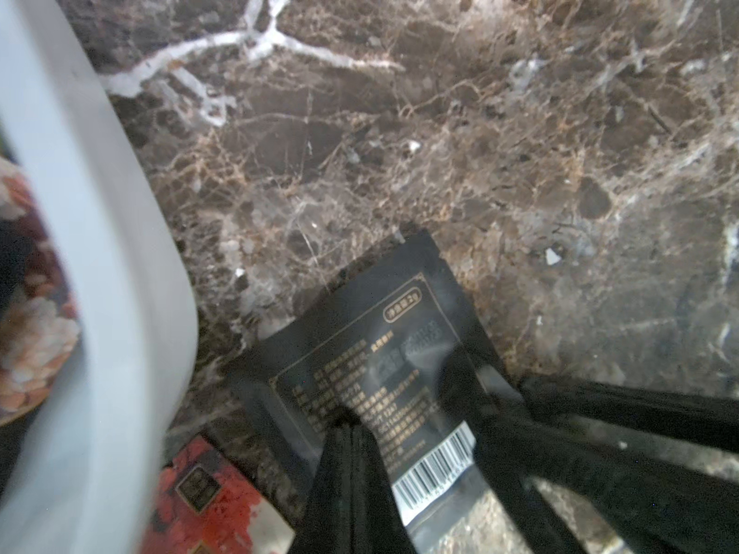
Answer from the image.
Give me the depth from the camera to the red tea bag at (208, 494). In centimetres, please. 9.3 centimetres.
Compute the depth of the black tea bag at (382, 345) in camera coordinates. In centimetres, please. 10.2 centimetres.
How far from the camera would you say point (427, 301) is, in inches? 4.2 inches.
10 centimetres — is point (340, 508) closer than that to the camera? Yes.
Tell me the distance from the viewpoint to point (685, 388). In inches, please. 5.6 inches.
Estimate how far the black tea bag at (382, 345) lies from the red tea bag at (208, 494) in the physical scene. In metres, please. 0.067 metres.
